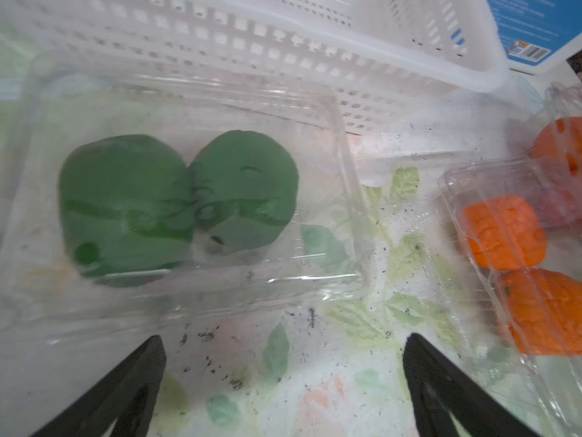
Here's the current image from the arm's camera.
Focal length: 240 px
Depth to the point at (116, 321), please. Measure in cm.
Maybe 14.3 cm.

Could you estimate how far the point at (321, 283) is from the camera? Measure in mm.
185 mm or so.

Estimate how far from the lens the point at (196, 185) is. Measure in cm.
12.7 cm or so.

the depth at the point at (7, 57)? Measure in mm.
The point at (7, 57) sits about 174 mm away.

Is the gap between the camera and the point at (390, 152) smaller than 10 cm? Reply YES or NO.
NO

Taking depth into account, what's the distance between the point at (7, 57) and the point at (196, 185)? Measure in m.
Roughly 0.191 m in a straight line.

